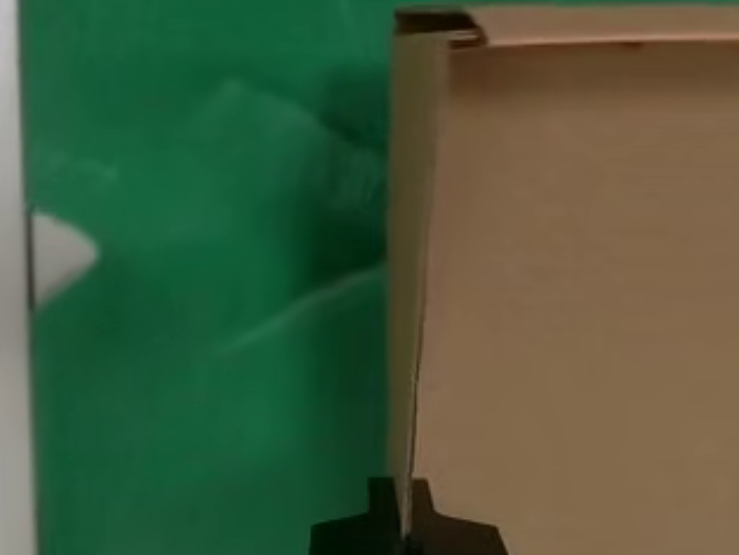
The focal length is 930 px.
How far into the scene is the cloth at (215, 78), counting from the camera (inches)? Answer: It's roughly 9.4 in from the lens.
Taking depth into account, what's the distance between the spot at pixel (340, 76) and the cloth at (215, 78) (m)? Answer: Roughly 0.035 m in a straight line.
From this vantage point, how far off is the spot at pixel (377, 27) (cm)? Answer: Roughly 25.4 cm from the viewpoint.
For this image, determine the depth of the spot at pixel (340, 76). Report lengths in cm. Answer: Approximately 25.3 cm.
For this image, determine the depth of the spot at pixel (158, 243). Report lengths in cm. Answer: About 24.4 cm.
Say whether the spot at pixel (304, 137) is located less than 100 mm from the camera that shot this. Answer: no
